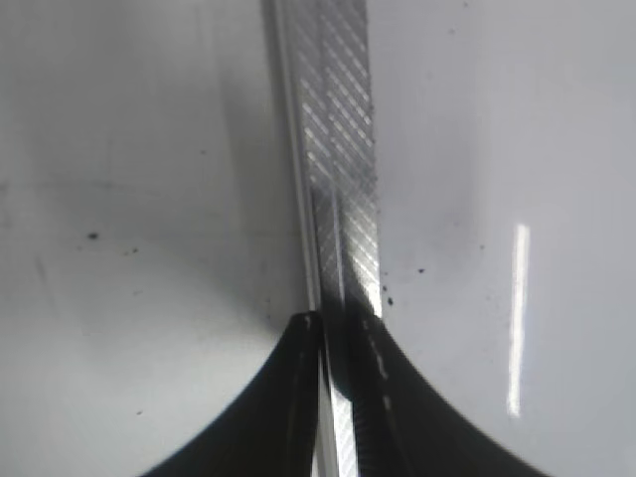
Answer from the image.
Query: Is distance camera to the shiny frame strip at [338, 148] smaller than 20 cm?
Result: Yes.
Query: Is distance camera to pixel [141, 363] smaller than 8.5 cm?
Result: No.
Query: Is distance camera to pixel [68, 125] smaller than 20 cm?
Result: Yes.
Query: Is distance camera to pixel [280, 18] smaller than 21 cm?
Result: Yes.
Query: Is distance camera to pixel [345, 291] smaller than 7.8 cm?
Result: No.
Query: Is distance camera to pixel [410, 154] smaller than 6 cm?
Result: No.
